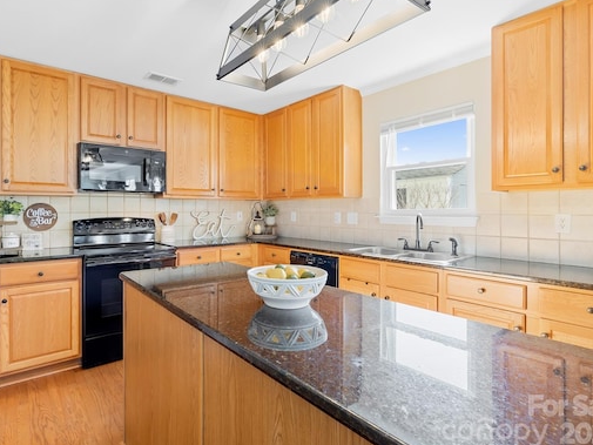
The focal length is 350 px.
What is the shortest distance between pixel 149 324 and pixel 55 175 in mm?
1959

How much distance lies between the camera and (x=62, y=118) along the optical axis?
2647 mm

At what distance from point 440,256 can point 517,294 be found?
77 cm

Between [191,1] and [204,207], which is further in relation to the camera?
[204,207]

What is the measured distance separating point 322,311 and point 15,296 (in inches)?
91.3

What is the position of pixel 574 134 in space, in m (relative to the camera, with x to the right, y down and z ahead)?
(1.46, -0.47, 1.94)

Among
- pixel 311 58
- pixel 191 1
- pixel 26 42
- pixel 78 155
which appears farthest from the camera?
pixel 78 155

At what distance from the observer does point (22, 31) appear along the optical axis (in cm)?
204

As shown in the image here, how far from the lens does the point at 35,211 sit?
9.11 feet

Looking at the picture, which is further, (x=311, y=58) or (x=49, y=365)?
(x=49, y=365)

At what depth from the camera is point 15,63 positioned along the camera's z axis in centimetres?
242

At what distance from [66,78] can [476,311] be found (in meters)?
3.37

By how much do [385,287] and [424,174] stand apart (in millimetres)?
1077

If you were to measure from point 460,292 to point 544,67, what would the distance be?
1352 millimetres

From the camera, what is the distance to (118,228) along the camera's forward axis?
3.12 metres

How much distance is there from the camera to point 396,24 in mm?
1216

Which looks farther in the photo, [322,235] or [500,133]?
[322,235]

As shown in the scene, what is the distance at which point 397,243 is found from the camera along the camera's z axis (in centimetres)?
308

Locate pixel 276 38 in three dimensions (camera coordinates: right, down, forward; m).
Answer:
(-0.08, -0.68, 1.27)

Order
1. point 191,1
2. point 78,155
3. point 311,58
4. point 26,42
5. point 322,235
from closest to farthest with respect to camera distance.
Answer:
point 311,58, point 191,1, point 26,42, point 78,155, point 322,235

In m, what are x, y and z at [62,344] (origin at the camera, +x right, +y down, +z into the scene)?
(-1.73, 0.90, 2.49)

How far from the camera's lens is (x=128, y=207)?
10.7 feet

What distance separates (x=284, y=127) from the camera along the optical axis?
374 centimetres
